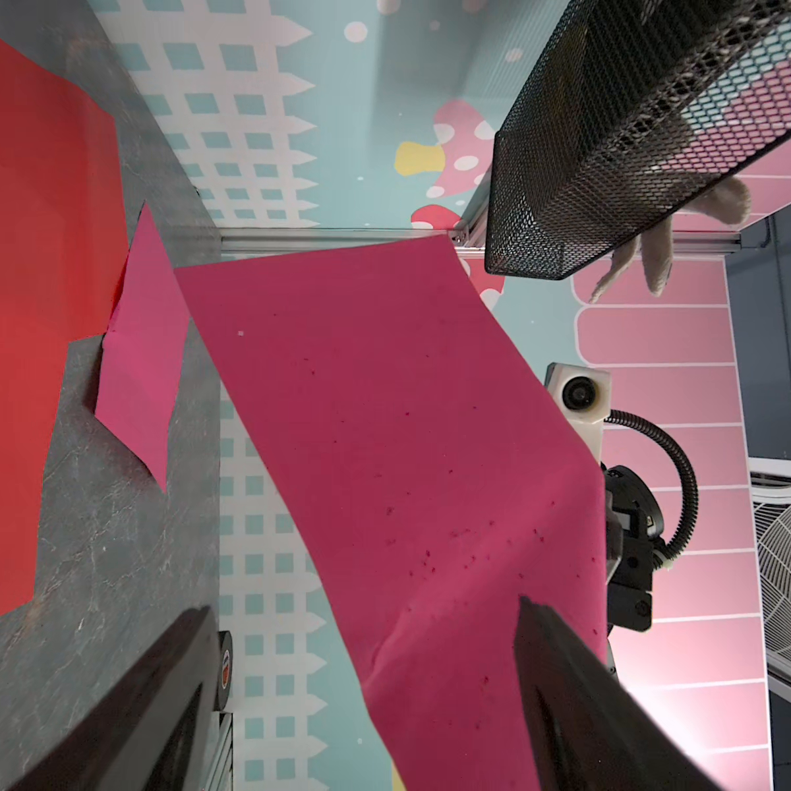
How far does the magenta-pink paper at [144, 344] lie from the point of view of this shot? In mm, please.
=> 388 millimetres.
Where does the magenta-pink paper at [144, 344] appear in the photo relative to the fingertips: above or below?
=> Above.
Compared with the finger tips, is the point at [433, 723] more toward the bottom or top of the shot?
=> Bottom.
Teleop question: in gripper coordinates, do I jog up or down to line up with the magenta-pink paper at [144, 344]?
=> Down.
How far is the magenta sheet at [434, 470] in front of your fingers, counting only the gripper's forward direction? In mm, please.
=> 68 millimetres.
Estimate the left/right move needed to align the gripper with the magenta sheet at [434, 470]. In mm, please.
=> 27 millimetres right.
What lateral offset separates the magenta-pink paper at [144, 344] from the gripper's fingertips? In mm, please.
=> 188 millimetres left.
